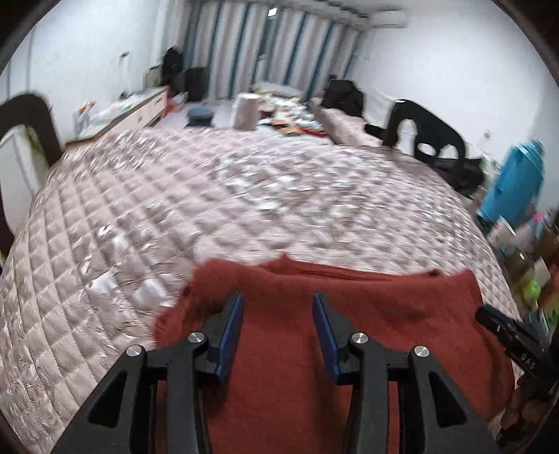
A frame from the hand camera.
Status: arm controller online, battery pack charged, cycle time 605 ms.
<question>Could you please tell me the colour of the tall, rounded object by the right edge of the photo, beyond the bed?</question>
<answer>It is blue.</answer>
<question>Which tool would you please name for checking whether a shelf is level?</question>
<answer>A spirit level</answer>
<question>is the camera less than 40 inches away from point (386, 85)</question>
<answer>No</answer>
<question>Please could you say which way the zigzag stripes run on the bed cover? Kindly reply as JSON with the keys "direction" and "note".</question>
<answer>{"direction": null, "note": "The bed cover has a floral print, not zigzag stripes."}</answer>
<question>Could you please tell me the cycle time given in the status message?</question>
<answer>605 ms</answer>
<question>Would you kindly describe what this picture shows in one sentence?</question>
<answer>A rust-red piece of clothing or cloth lies across a bed with a pale floral cover, with dark gripper fingers in the foreground and a cluttered room behind.</answer>
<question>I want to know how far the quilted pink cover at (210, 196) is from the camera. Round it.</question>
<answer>9 inches or so.</answer>
